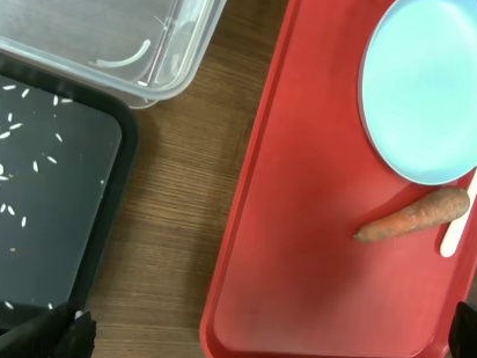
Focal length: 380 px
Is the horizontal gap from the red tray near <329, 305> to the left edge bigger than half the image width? yes
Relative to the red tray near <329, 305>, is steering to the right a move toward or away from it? toward
